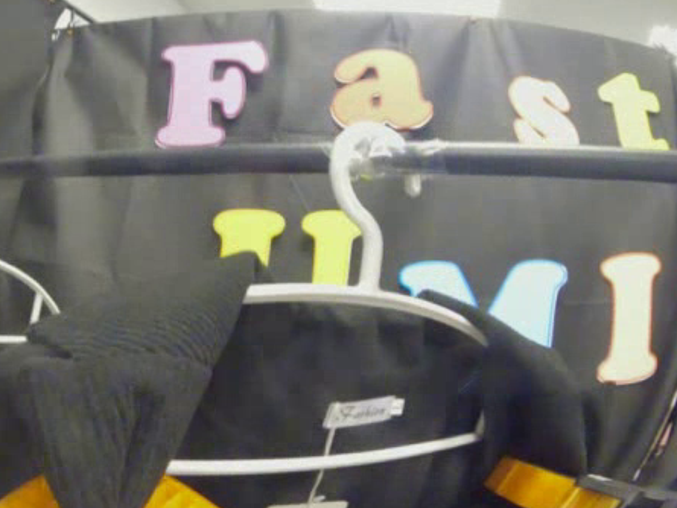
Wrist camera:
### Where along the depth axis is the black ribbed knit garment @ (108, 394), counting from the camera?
4.3 in

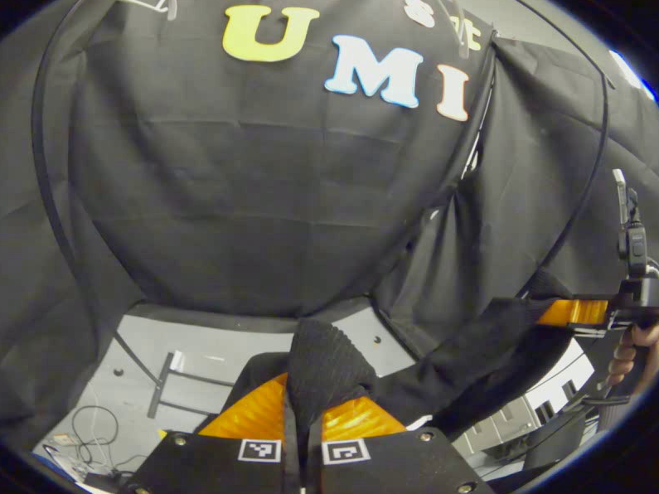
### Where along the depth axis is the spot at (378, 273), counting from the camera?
47.0 in

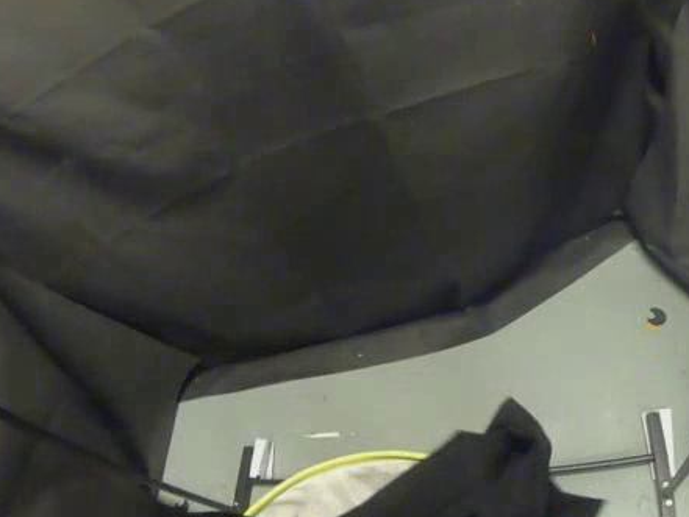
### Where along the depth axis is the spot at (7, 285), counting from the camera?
37.6 in

